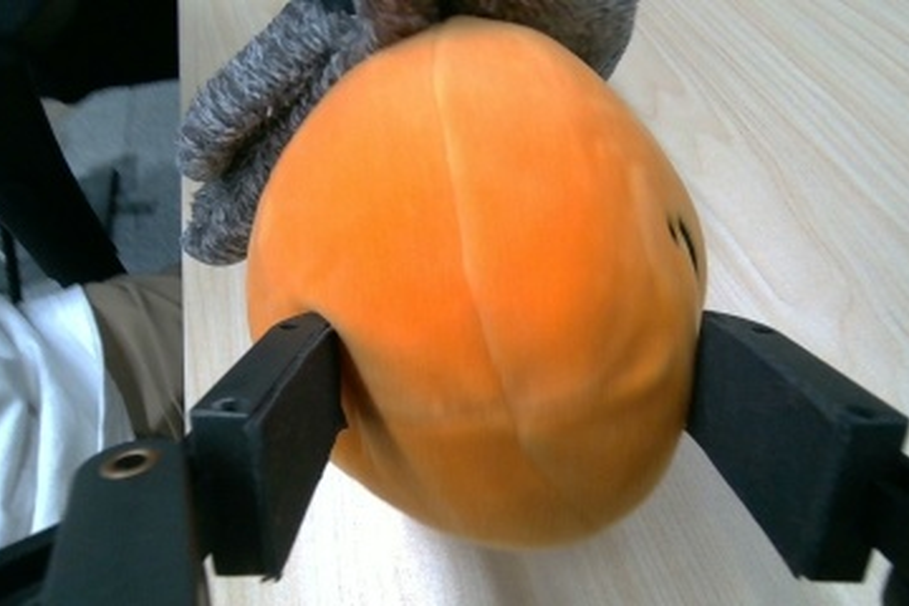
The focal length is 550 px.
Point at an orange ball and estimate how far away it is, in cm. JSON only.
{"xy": [475, 271], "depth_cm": 8.3}
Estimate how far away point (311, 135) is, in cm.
11.7
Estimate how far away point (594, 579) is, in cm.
16.3
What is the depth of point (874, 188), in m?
0.226
